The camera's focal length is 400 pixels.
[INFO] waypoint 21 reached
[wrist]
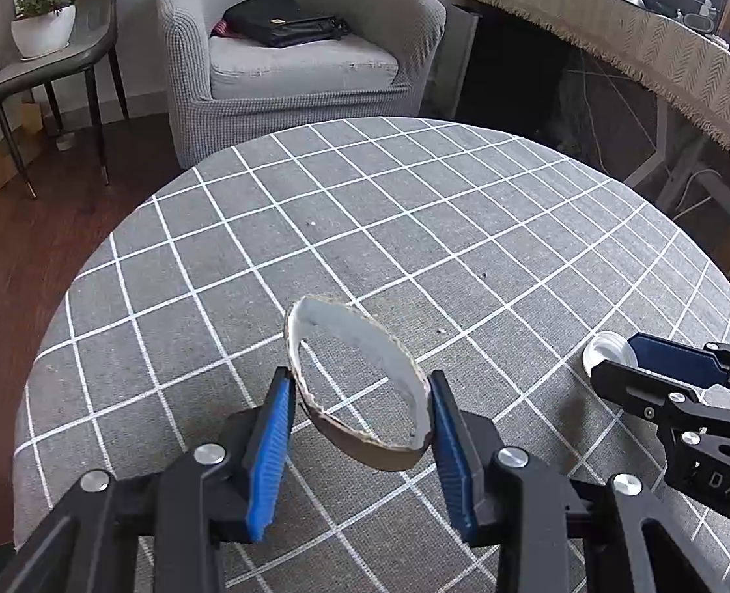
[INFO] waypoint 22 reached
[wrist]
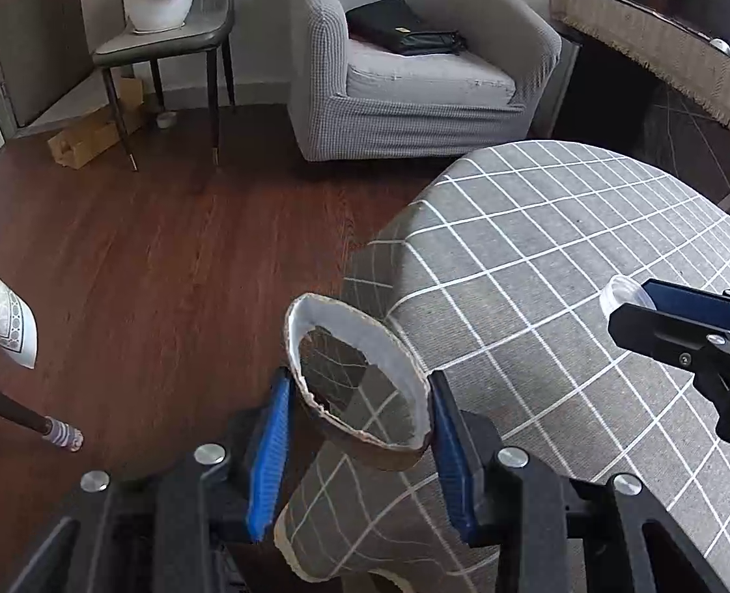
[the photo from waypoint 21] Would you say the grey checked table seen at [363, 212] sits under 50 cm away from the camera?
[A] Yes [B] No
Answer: A
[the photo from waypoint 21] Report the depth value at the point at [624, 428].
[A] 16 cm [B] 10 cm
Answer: A
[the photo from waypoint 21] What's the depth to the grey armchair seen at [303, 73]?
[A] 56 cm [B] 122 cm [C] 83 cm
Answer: C
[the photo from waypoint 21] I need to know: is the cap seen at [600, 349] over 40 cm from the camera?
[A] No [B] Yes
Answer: A
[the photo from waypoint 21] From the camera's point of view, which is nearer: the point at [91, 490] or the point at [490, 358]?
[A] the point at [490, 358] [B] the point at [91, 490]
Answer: B
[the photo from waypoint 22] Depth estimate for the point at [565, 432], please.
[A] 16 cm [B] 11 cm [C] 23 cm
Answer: A
